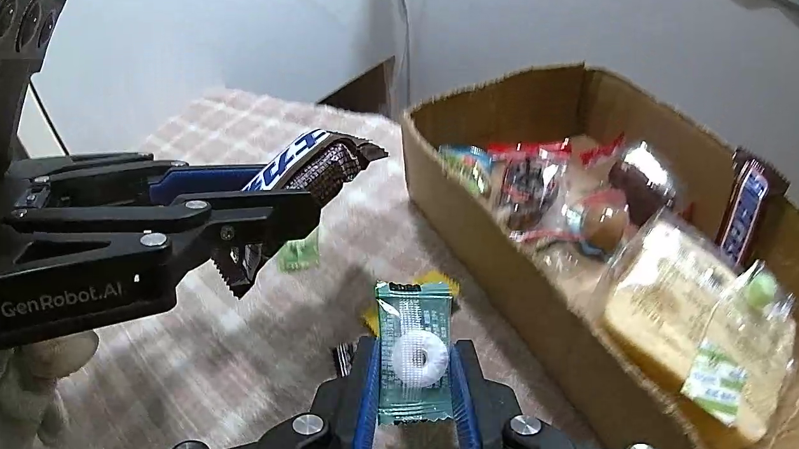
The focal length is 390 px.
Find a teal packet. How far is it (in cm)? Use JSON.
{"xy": [413, 312], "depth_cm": 12.4}
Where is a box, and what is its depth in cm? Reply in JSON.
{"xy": [547, 103], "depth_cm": 25.8}
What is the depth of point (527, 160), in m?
0.211
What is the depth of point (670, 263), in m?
0.154
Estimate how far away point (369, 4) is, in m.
0.617
